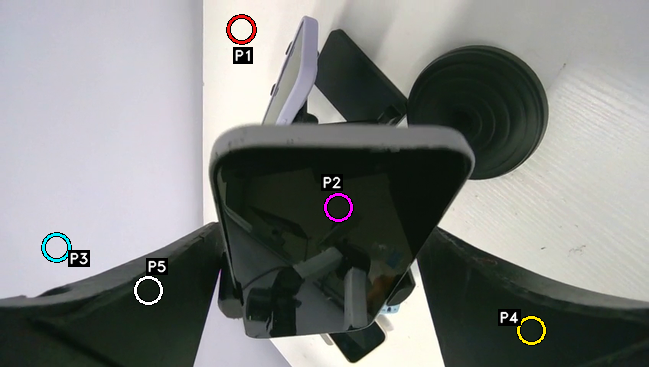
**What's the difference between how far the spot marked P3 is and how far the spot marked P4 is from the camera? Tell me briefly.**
About 526mm.

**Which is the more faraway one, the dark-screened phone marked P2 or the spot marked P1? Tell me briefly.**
The spot marked P1 is the farther one.

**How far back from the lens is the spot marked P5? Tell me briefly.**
Somewhere near 82mm.

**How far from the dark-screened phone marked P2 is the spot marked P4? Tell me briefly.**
They're about 53mm apart.

